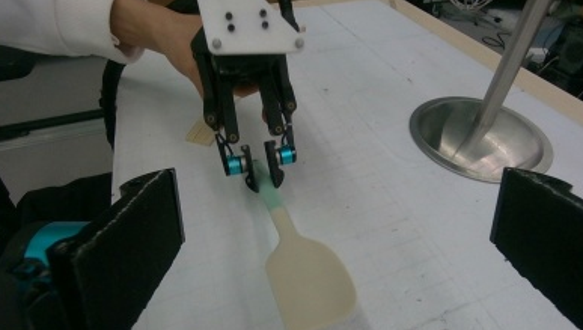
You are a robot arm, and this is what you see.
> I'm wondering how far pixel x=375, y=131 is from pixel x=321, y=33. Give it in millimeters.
270 millimeters
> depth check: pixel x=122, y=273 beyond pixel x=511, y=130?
No
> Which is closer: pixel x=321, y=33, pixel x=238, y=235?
Pixel x=238, y=235
